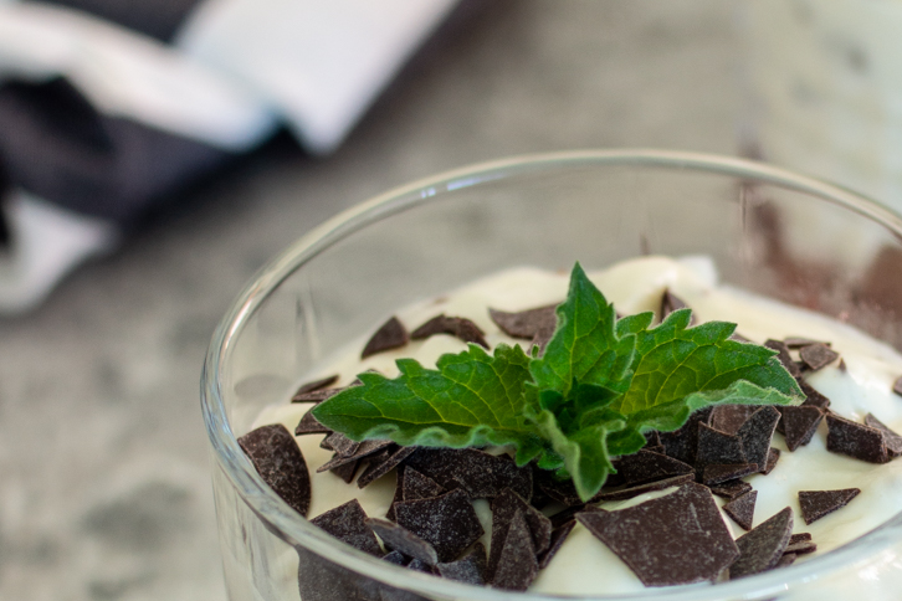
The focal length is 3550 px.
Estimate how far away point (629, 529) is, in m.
0.356
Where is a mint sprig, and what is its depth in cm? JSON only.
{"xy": [563, 389], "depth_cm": 36.7}
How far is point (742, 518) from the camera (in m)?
0.364
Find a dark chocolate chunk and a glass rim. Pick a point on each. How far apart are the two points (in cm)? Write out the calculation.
Dark chocolate chunk: at (666, 534), depth ≈ 35.5 cm
Glass rim: at (685, 590), depth ≈ 34.1 cm
Offset across the image ≈ 0.6 cm
Depth offset = 35.5 - 34.1 = 1.4 cm
Distance = sqrt(offset across the image^2 + depth offset^2) = sqrt(0.6^2 + 1.4^2) = 1.5 cm
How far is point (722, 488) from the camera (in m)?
0.366
